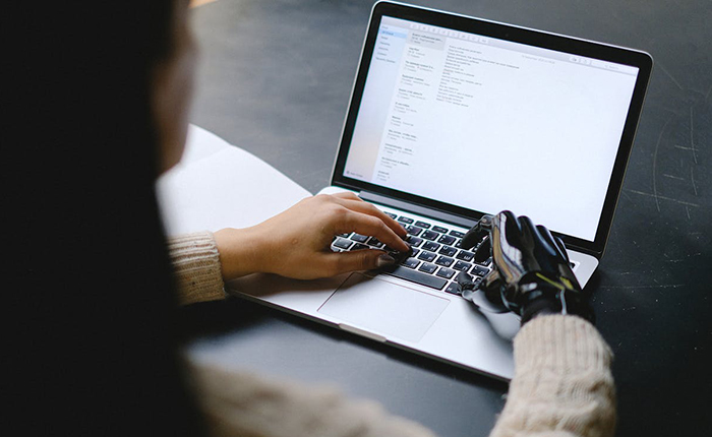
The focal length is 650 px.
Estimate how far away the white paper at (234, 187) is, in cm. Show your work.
Opposite edges: (190, 128), (310, 196)
True size ≈ 21.0 cm
Size in pixels = √((310 − 190)² + (196 − 128)²) = 138 px
Depth = focal length × true size / size in pixels = 650 × 21.0 / 138 = 98.9 cm
